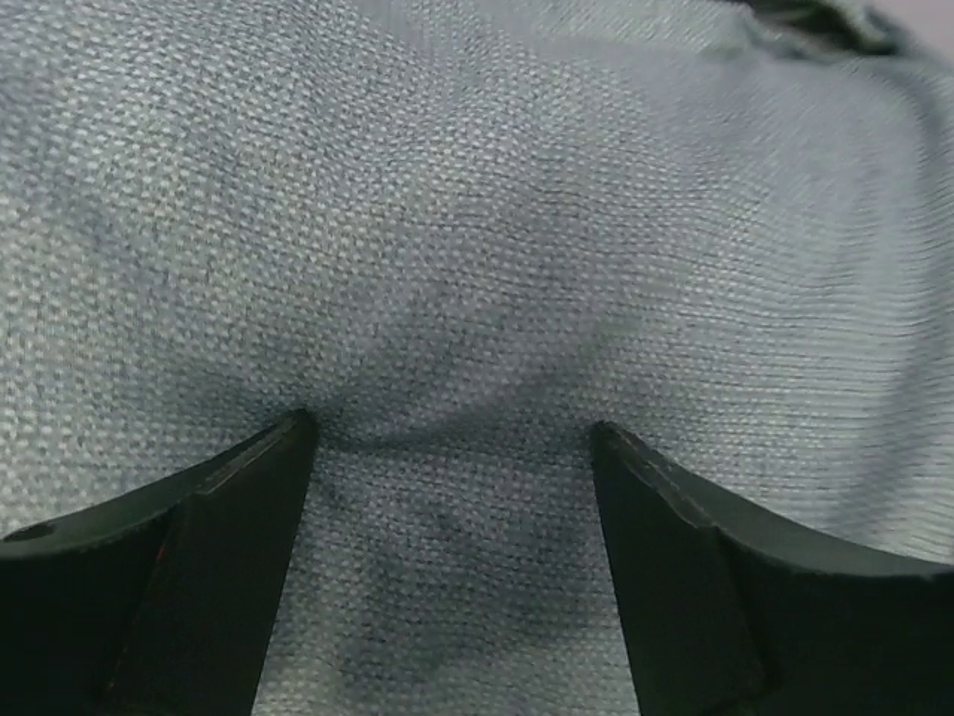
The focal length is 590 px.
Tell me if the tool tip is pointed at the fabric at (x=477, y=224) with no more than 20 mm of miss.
no
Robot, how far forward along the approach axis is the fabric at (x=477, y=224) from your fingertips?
About 3.1 cm, forward only.
